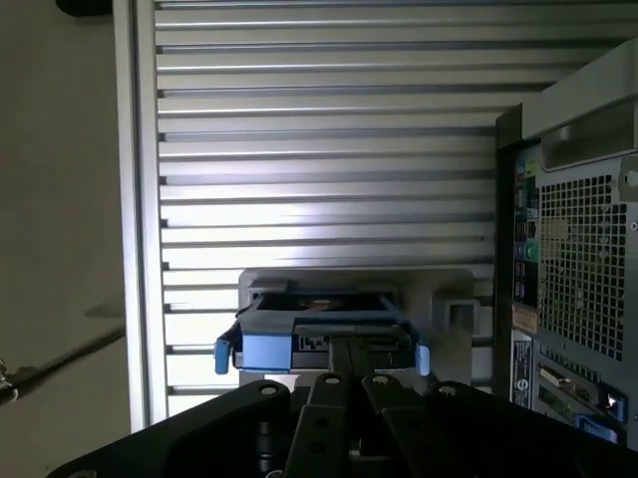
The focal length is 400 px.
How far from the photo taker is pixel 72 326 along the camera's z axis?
114.2 cm

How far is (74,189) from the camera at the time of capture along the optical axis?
1119mm

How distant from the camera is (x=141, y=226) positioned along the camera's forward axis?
36.9 cm

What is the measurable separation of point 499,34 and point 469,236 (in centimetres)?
18.8

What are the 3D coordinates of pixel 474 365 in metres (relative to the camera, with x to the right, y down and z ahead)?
(0.146, 0.116, 0.371)

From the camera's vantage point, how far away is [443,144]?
1.187ft

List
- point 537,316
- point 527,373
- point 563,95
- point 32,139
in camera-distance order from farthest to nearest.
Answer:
point 32,139, point 527,373, point 537,316, point 563,95

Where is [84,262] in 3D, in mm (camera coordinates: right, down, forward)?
(-682, 54, 1130)

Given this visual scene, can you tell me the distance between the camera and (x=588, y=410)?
0.256 m

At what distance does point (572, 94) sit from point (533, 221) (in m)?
0.105

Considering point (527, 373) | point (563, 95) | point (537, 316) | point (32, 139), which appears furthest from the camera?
point (32, 139)

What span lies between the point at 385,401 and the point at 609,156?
0.222m

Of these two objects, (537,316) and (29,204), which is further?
(29,204)

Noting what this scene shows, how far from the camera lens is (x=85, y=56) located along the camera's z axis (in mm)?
1108

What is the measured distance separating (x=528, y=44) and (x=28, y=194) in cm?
127.9

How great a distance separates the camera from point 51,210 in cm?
112.1

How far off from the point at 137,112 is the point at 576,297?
15.54 inches

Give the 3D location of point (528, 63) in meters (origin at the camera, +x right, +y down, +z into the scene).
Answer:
(0.192, -0.166, 0.359)

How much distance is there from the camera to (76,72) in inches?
43.64

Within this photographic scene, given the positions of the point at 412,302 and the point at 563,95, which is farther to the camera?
the point at 412,302

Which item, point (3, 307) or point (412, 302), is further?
point (3, 307)

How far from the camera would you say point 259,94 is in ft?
1.182

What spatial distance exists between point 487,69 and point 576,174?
14.9 cm
